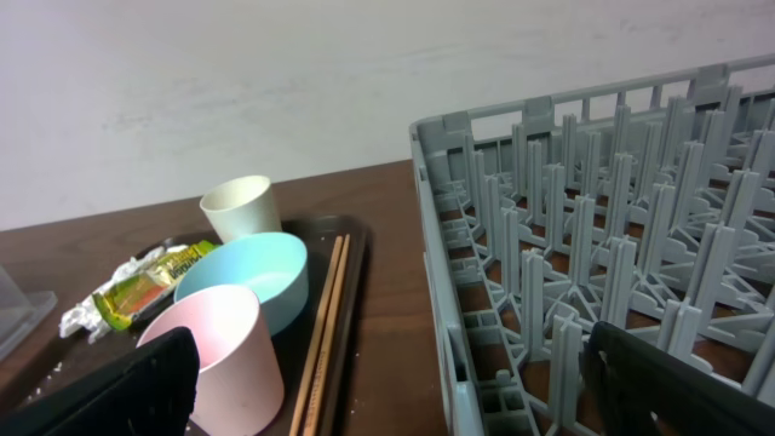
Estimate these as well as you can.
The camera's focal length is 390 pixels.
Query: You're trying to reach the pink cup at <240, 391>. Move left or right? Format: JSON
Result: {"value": "left"}
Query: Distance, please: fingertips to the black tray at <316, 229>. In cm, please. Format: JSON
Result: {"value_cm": 39.3}
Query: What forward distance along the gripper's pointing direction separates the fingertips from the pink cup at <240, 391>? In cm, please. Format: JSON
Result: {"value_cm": 9.1}
